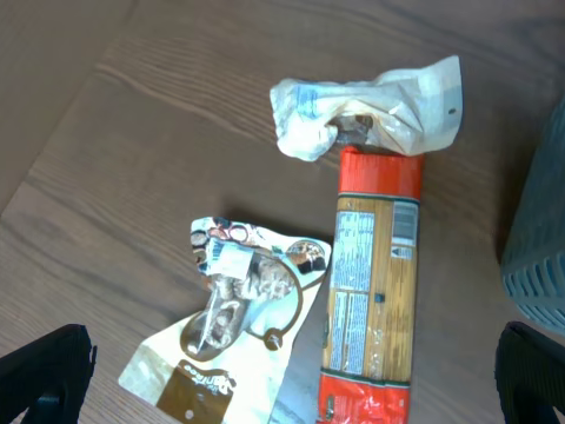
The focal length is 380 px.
Which is at a greater distance from the camera, the spot at (x=203, y=369) or the spot at (x=74, y=311)?
My answer is the spot at (x=74, y=311).
which is deeper the spot at (x=476, y=280) or the spot at (x=525, y=213)
The spot at (x=476, y=280), it's more distant.
Determine the distance from the spot at (x=509, y=101) to the spot at (x=203, y=369).
Close to 45.0 cm.
20 cm: is the spot at (x=232, y=349) farther than that from the camera? Write 1 for yes and 0 for no.
1
Depth of the spot at (x=509, y=101) from the viewer?
It's about 43.8 cm away.
Distance, the spot at (x=74, y=311) to the spot at (x=476, y=280)?
It's about 46.9 cm.
Measure how far the spot at (x=525, y=213) and the spot at (x=350, y=88) are from each other.
Roughly 21.4 cm in a straight line.
Give me the range from the camera to the spot at (x=350, y=88).
I'd say 42.5 cm.
